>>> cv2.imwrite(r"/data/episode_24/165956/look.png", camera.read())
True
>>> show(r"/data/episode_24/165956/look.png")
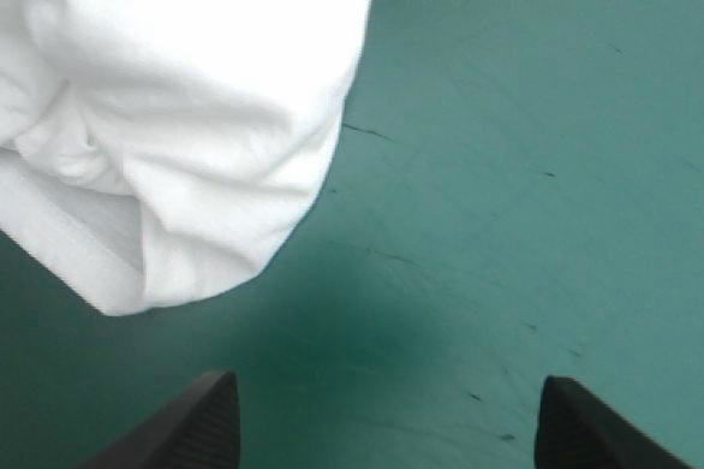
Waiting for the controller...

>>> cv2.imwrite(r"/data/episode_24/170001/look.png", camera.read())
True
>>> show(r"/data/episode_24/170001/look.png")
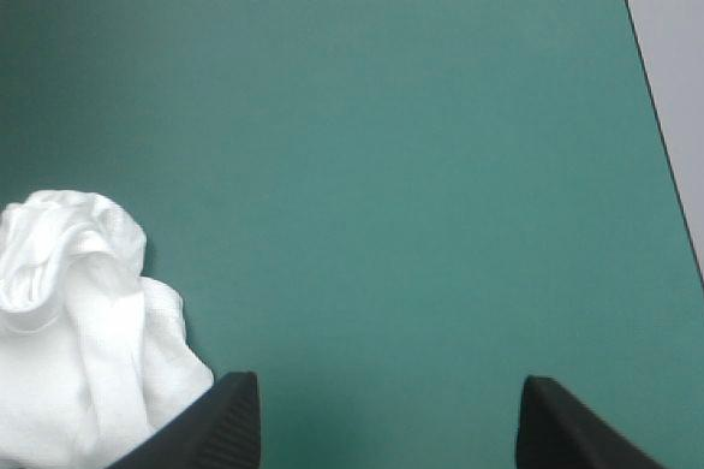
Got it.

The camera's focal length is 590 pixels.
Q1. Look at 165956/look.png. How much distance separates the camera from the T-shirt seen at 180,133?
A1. 17.6 cm.

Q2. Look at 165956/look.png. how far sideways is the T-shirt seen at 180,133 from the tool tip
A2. About 6.1 cm left, I think.

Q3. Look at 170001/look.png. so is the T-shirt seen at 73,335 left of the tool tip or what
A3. Yes.

